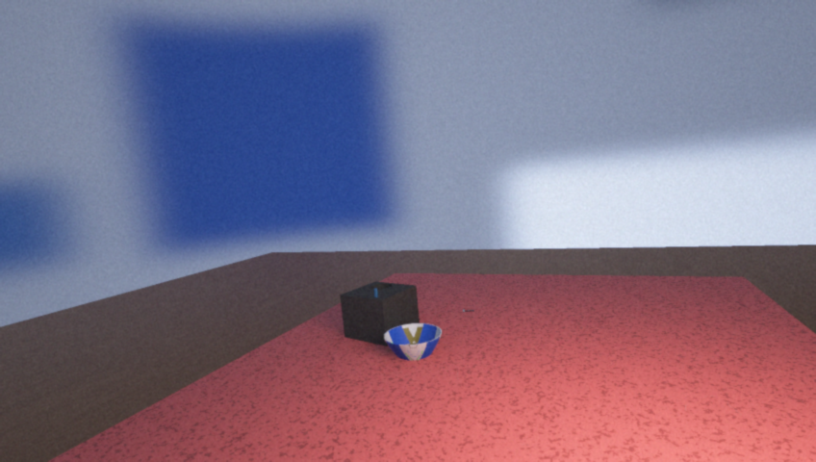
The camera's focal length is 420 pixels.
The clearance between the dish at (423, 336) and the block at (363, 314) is 1.1 centimetres.
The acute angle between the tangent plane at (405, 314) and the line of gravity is 0 deg.
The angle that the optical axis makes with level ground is 7 deg.
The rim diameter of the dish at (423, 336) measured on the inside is 8.3 centimetres.
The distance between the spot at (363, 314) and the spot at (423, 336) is 10.4 centimetres.
